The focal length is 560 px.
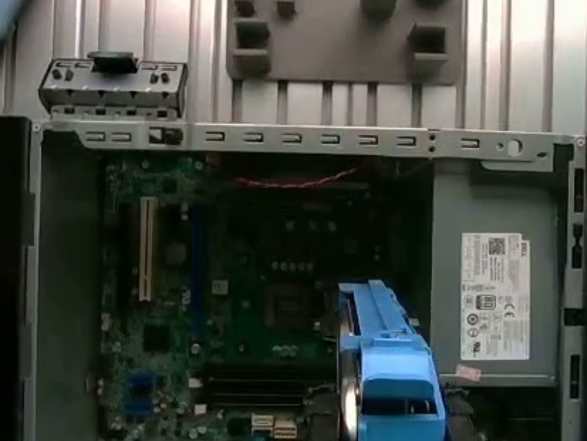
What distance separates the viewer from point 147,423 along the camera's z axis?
491mm

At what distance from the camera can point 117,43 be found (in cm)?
50.8

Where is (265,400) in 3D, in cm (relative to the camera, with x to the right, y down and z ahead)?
(-2.3, 15.1, 48.1)

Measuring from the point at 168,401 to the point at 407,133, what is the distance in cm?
31.5

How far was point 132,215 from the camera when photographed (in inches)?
19.17

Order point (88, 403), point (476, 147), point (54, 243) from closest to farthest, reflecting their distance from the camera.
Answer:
point (476, 147)
point (54, 243)
point (88, 403)

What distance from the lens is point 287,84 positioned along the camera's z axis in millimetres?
498

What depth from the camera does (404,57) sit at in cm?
48.7

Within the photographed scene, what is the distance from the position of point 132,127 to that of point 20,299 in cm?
11.7

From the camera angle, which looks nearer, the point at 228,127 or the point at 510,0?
the point at 228,127

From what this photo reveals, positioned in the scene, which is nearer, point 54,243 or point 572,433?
point 572,433

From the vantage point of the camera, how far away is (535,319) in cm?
33.2

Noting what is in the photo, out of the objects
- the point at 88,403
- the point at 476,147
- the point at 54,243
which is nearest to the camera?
the point at 476,147

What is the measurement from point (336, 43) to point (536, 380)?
31.9 cm

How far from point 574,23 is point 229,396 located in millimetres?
449

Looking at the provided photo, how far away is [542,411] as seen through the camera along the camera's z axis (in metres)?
0.336

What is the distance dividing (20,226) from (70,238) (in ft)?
0.254

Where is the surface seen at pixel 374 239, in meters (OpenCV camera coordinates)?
(0.069, 0.016, 0.475)

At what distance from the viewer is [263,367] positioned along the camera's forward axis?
48.3 centimetres

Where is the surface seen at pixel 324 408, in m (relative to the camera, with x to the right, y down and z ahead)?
(0.008, 0.048, 0.145)

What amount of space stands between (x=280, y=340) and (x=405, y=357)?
34.8cm

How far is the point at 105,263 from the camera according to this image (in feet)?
1.612

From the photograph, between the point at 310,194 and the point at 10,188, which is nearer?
the point at 10,188
